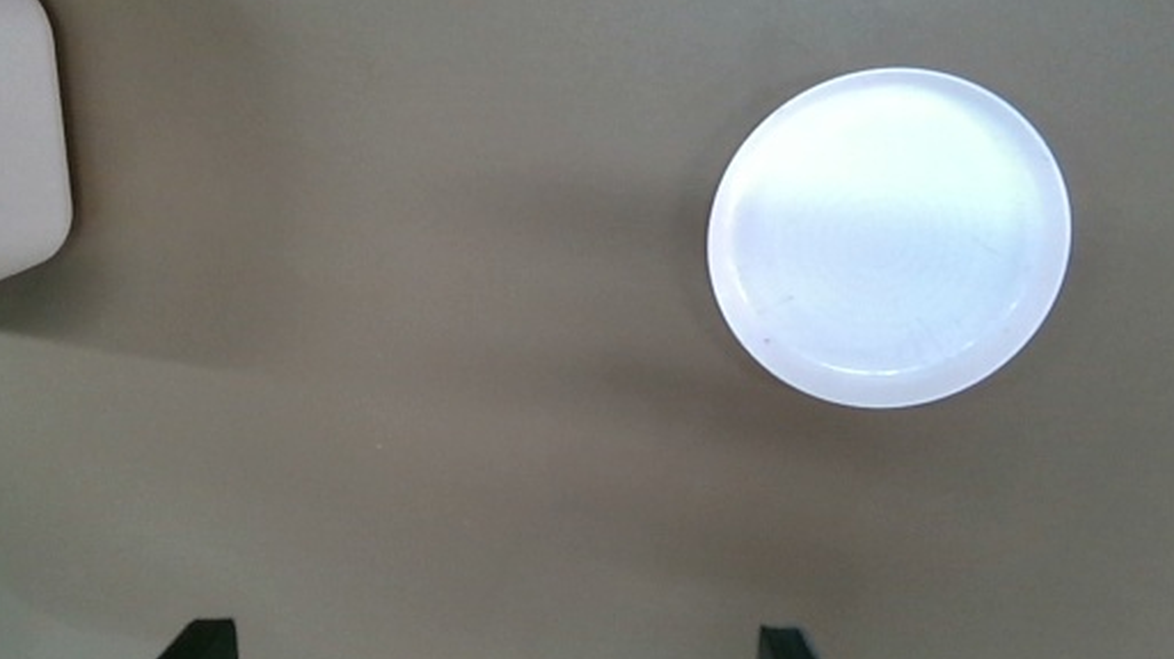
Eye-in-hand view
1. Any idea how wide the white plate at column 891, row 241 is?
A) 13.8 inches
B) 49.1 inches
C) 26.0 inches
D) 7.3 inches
D
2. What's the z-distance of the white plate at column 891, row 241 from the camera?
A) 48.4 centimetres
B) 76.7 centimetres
A
